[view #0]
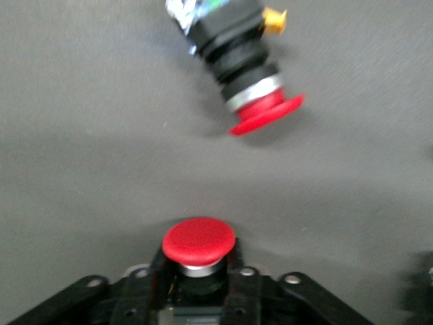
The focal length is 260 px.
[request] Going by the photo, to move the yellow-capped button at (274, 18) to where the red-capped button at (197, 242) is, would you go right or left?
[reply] Left.
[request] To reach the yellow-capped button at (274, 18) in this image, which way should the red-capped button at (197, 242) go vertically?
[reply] Up.
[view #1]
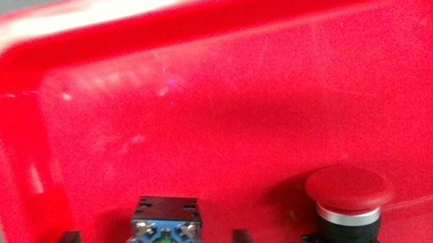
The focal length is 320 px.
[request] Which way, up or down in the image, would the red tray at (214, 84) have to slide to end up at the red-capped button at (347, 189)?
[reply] Down.
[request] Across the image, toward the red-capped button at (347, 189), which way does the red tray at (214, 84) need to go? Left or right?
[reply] Right.
